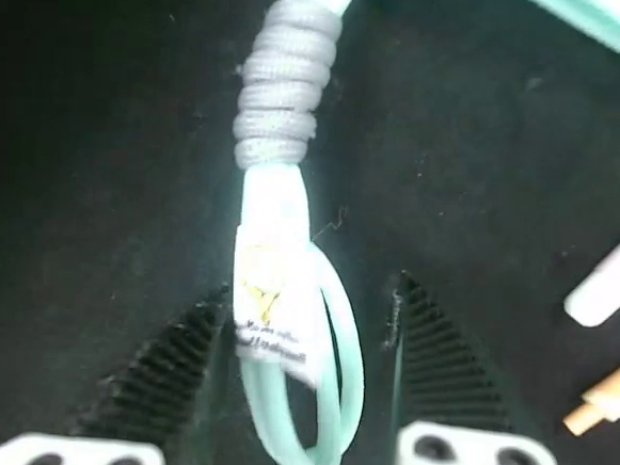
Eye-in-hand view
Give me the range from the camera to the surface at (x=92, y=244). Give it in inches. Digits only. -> 5.5
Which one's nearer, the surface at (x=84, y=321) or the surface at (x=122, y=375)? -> surface at (x=122, y=375)
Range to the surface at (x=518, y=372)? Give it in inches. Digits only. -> 6.7
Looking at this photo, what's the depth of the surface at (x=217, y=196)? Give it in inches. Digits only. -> 5.5
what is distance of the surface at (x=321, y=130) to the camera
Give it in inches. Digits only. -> 5.3
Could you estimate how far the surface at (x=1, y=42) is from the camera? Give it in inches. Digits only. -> 4.7
